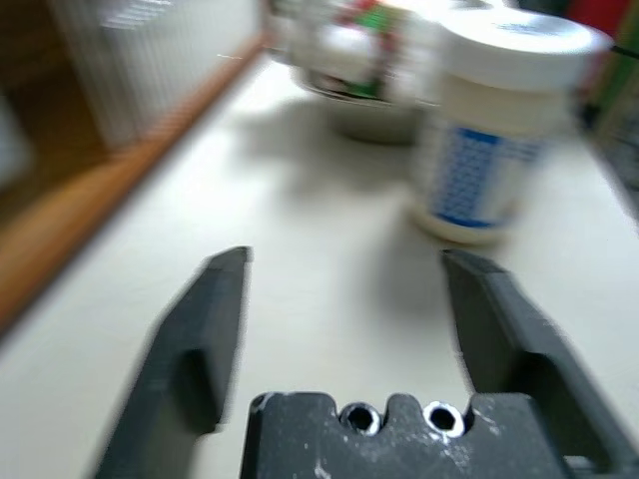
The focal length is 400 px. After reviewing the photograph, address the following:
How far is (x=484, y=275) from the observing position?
89 millimetres

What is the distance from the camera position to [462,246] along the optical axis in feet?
0.77

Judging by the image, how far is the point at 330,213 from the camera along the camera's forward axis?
25.9cm

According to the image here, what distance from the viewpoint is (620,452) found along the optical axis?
5.6 cm

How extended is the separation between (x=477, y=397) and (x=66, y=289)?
21.8 centimetres

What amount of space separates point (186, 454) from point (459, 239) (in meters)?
0.20

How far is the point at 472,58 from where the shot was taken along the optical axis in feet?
0.58

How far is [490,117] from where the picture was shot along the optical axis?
0.19m

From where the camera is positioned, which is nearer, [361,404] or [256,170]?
[361,404]

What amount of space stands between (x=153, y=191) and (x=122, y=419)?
0.24m

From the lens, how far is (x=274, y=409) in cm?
6.1

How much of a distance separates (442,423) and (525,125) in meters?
0.17

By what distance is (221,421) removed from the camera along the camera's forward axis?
8.2 cm

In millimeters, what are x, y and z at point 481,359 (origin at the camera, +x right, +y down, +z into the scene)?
(35, 25, 84)

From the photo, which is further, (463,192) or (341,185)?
(341,185)

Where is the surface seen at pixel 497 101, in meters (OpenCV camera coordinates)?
(0.082, -0.066, 0.180)

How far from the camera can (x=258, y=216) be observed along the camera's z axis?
258mm

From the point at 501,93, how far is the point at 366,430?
0.557ft

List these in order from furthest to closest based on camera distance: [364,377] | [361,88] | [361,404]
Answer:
[361,88]
[364,377]
[361,404]

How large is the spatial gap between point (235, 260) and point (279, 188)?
0.19m

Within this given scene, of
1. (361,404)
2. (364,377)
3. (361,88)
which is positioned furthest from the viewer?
(361,88)

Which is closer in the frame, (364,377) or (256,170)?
(364,377)

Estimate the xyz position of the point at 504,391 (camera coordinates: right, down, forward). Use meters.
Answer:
(0.035, 0.028, 0.074)
